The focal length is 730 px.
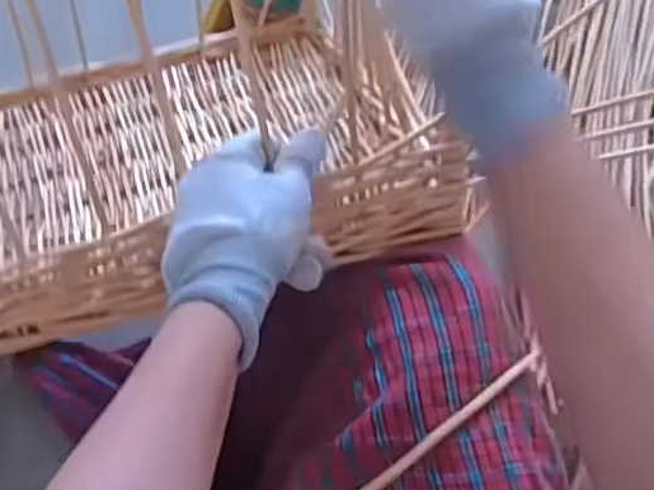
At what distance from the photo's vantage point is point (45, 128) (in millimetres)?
673

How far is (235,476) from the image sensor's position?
0.656m

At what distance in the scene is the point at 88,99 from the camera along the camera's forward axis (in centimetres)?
69.5

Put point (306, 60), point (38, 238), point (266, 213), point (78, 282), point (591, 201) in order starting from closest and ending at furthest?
point (591, 201) → point (266, 213) → point (78, 282) → point (38, 238) → point (306, 60)

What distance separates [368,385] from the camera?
0.497m

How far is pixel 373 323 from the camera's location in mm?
507

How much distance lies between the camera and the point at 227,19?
0.816m

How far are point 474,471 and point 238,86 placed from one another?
418mm

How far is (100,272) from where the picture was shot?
0.464 metres

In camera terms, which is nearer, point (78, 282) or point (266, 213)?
point (266, 213)

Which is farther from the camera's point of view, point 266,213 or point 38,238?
point 38,238

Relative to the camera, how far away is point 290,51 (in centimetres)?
73.2

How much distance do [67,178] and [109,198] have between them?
57mm

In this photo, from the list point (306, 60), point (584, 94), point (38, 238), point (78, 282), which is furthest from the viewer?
point (584, 94)

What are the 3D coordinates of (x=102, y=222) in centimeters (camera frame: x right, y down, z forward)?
(-18.3, -1.8, 57.3)

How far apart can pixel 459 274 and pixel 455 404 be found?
8.4 cm

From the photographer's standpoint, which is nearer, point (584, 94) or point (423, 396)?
point (423, 396)

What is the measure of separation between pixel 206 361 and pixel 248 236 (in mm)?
78

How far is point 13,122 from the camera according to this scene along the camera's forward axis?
68.0 cm

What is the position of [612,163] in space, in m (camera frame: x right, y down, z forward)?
(0.303, -0.087, 0.850)

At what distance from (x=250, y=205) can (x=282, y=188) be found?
2.3cm

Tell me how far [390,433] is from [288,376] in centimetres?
21.8

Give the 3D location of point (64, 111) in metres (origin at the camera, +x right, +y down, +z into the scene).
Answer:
(-0.257, -0.131, 0.688)
